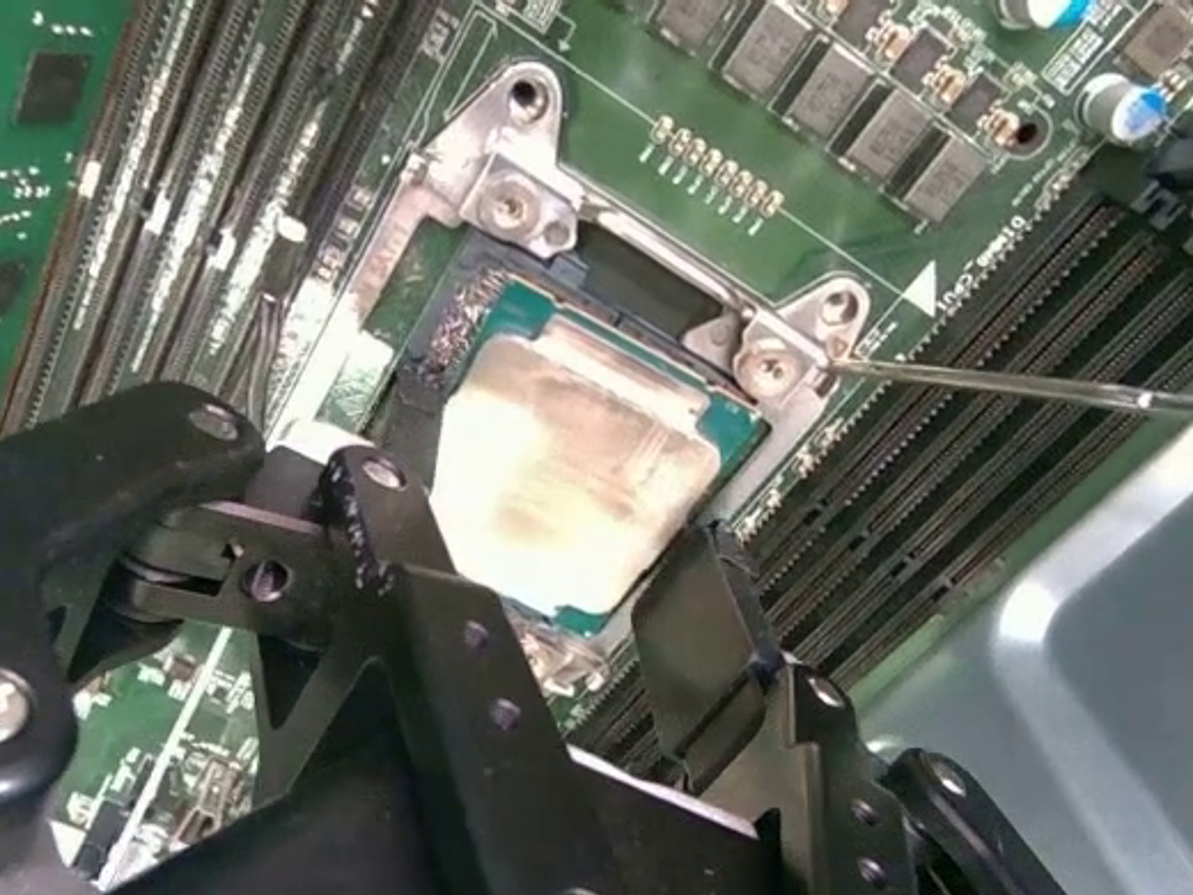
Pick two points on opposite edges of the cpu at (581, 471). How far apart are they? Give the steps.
Real size ≈ 4.5 cm
Edge pixels: (447, 401), (681, 524)
Size in pixels = √((681 − 447)² + (524 − 401)²) = 264 px
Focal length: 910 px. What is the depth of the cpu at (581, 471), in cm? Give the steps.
Depth = focal length × real size / size in pixels = 910 × 4.5 / 264 = 15.5 cm
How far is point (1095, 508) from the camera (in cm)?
15.7
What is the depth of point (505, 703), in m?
0.080
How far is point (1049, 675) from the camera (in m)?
0.156
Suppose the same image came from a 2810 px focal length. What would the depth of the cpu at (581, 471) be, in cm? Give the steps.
Depth = focal length × real size / size in pixels = 2810 × 4.5 / 264 = 47.9 cm
